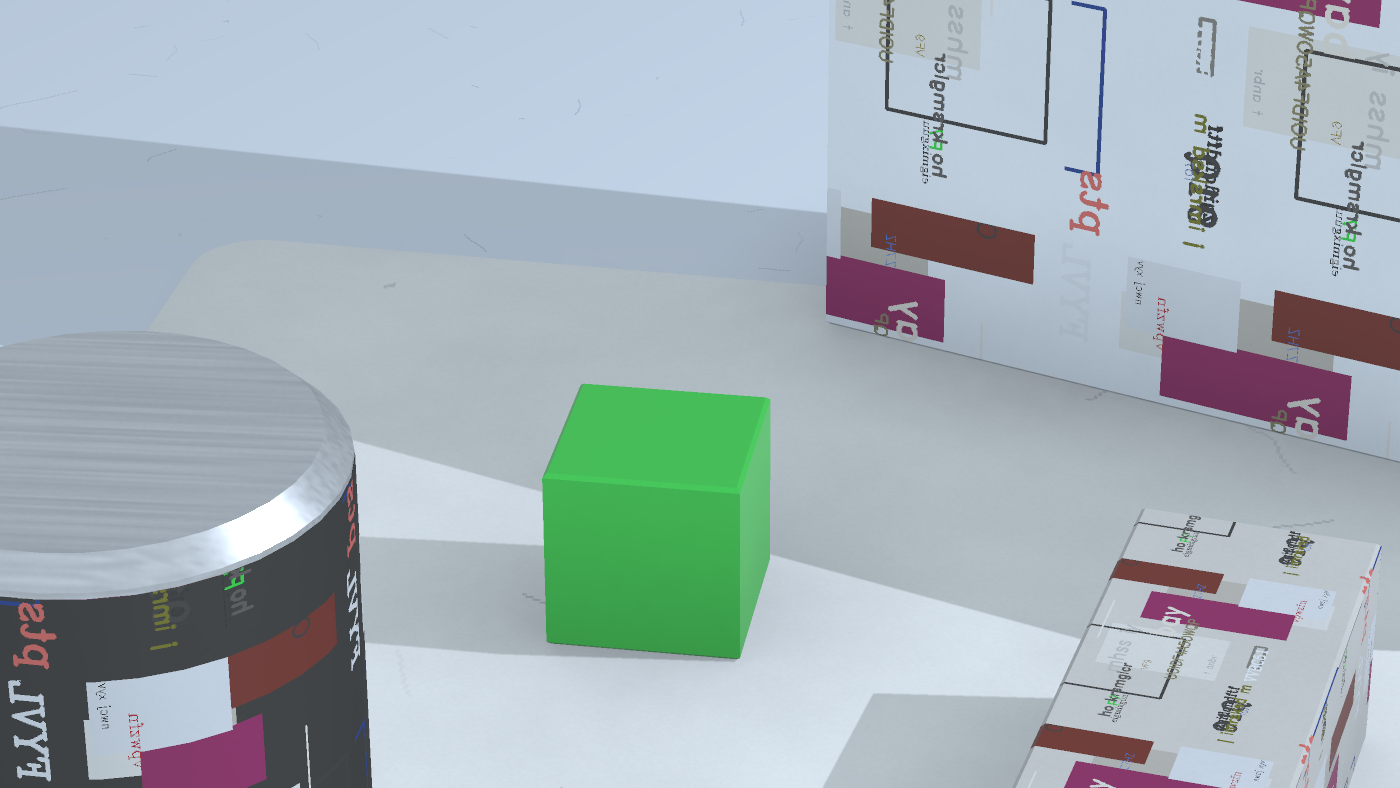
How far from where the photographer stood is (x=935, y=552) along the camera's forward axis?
0.78 metres

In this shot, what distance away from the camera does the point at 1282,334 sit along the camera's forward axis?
806mm

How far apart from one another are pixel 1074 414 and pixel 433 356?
0.13 metres

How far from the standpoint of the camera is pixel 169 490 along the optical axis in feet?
1.89

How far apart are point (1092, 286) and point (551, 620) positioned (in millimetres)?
145

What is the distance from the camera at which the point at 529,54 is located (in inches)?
38.77

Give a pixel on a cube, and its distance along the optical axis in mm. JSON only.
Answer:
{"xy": [657, 521], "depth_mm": 732}

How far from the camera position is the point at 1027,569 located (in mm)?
771

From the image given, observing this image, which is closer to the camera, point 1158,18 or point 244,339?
point 1158,18

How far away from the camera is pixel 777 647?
74.8cm

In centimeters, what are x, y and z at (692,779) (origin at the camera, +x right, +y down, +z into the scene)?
(-0.1, 6.6, 71.0)

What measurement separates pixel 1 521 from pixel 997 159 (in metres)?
0.30

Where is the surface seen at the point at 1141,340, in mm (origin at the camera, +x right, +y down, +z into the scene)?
(88, -11, 823)

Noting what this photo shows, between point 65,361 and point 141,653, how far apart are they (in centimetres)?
6.3

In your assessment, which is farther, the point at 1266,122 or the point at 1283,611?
the point at 1266,122

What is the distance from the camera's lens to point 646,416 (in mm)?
750

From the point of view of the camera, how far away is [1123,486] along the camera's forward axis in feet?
2.62

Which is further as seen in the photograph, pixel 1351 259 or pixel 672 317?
pixel 672 317
